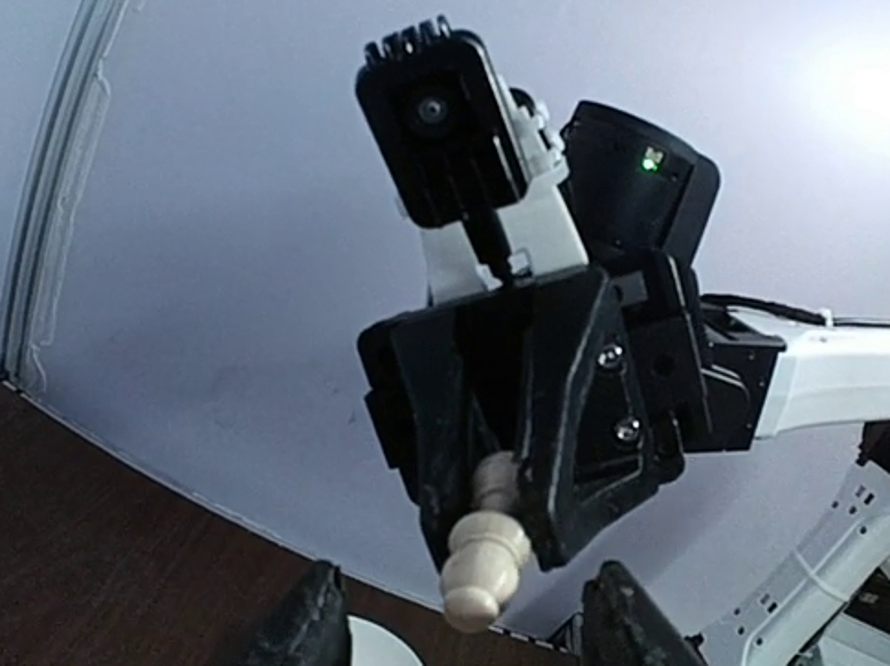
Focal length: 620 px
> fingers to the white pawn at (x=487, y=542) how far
Estimated at 0.4 inches.
